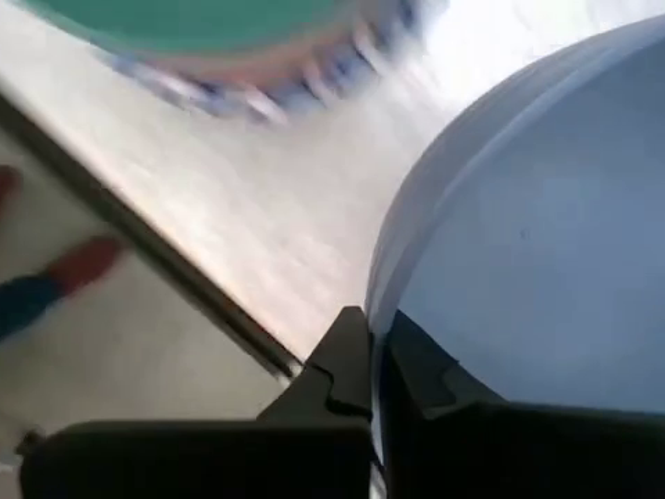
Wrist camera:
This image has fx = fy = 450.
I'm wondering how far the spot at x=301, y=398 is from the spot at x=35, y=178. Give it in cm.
118.2 centimetres

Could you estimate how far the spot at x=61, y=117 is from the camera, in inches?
9.9 inches

